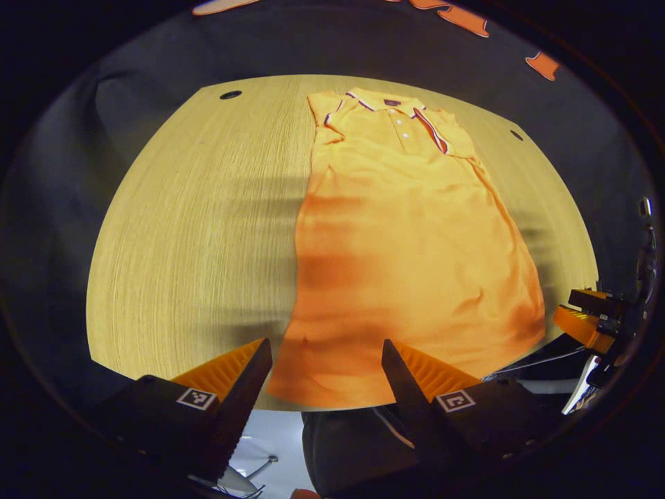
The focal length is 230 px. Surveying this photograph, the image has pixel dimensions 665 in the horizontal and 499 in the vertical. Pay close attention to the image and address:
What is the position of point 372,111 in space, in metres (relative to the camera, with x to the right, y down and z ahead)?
(0.088, -0.341, 0.389)

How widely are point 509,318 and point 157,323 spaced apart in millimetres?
454

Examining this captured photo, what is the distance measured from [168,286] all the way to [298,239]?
174 mm

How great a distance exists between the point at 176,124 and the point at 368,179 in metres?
0.491

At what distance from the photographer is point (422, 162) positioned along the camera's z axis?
0.322 m

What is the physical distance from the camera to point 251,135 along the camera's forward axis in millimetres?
332

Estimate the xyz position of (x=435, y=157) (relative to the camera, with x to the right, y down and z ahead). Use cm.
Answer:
(17.8, -18.0, 32.4)

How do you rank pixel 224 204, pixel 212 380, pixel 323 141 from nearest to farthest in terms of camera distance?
pixel 212 380 → pixel 224 204 → pixel 323 141

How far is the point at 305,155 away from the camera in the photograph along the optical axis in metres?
0.311

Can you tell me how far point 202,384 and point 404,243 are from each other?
24.6cm

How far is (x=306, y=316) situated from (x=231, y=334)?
0.084 metres

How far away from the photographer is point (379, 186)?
292mm

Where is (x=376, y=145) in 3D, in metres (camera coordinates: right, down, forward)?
(0.075, -0.200, 0.334)

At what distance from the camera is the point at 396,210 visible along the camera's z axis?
275 mm

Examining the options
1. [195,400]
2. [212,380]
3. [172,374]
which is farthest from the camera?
[172,374]

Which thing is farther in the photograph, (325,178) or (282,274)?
(325,178)

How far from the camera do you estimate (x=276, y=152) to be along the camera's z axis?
312mm

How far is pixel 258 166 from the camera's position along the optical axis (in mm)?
294

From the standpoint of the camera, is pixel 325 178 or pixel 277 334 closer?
pixel 277 334

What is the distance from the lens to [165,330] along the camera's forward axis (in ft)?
0.618

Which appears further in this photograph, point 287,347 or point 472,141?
point 472,141

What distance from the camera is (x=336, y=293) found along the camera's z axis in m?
0.225

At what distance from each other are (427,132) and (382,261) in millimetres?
330
